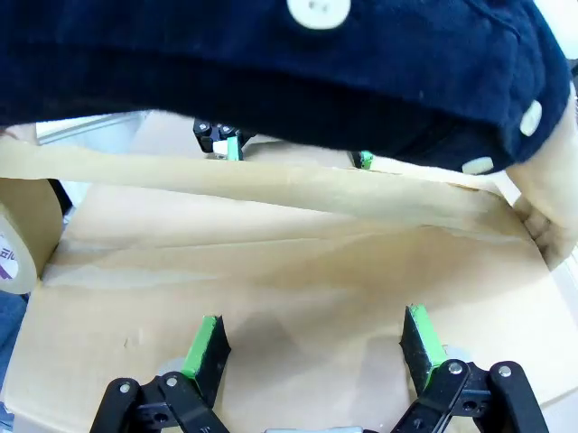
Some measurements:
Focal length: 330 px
> Is the spot at pixel (x=179, y=132) less than 20 cm out from the lens? (Y/N)
N
> Which is farther from the spot the photo was taken from, the spot at pixel (x=107, y=136) or the spot at pixel (x=193, y=143)?
spot at pixel (x=107, y=136)
> Are the camera and the spot at pixel (x=150, y=127) separated by more than 90 cm? (Y/N)
N
> How far is it from the spot at pixel (x=107, y=136) over to the spot at pixel (x=150, y=127)? [centimetres]
49.0
